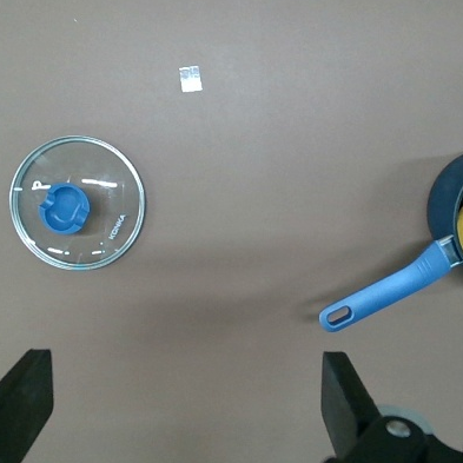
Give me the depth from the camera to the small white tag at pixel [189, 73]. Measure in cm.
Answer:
57 cm
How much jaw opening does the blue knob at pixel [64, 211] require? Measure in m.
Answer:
0.05 m
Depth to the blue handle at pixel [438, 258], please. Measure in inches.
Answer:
20 in
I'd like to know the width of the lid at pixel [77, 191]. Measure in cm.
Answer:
17 cm
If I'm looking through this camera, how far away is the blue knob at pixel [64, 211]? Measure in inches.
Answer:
21 in
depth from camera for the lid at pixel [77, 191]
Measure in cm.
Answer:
52 cm
